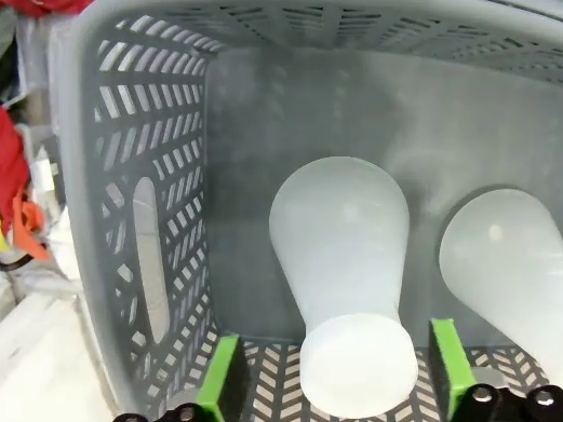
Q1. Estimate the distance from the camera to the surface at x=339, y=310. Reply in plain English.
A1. The surface at x=339, y=310 appears at a camera distance of 4.9 inches.

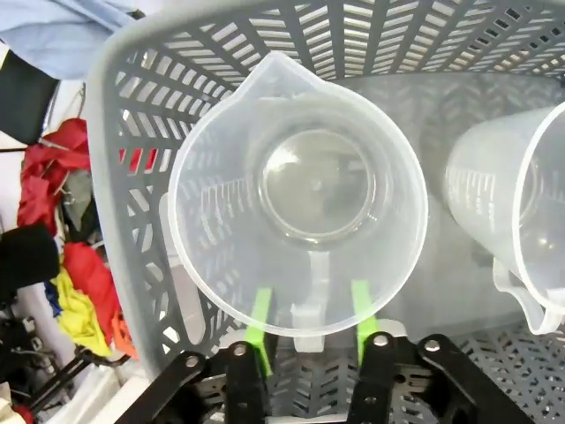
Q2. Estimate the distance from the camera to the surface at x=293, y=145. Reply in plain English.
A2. The surface at x=293, y=145 appears at a camera distance of 7.7 inches.

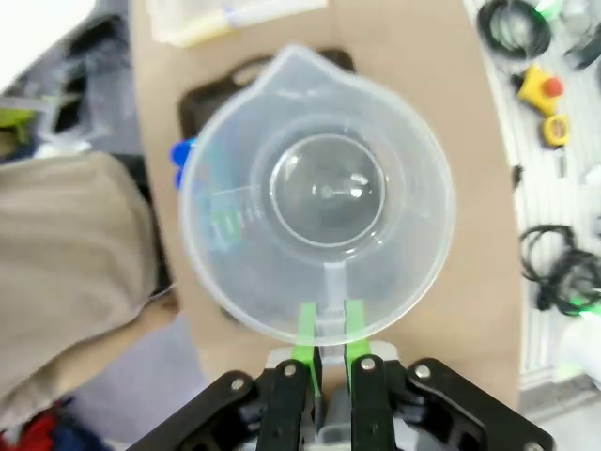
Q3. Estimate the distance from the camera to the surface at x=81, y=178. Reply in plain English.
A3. The surface at x=81, y=178 appears at a camera distance of 19.4 inches.

